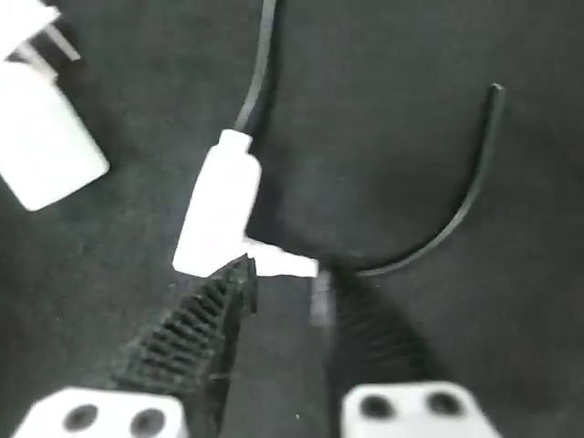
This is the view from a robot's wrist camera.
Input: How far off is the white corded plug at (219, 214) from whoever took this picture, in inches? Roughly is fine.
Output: About 6 in.
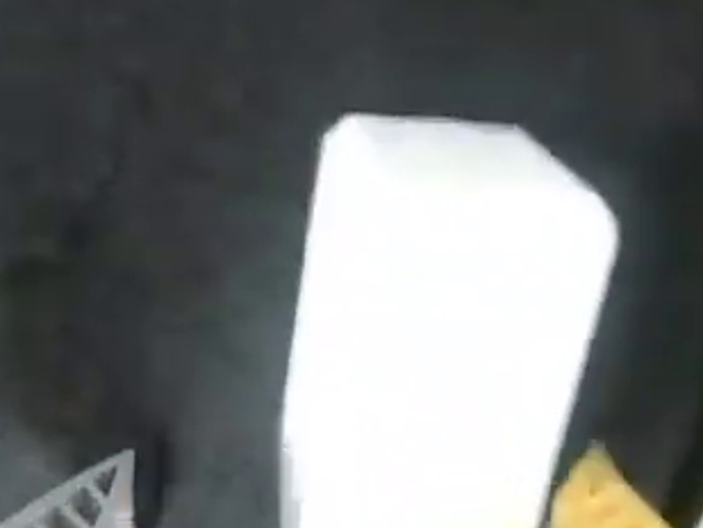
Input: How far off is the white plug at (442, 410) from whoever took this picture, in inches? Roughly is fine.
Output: About 4 in.
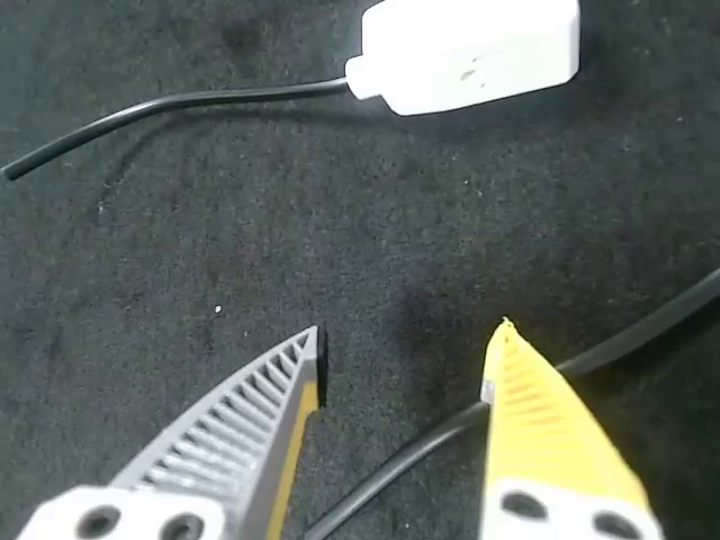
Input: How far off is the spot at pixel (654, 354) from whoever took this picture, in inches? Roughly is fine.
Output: About 5 in.
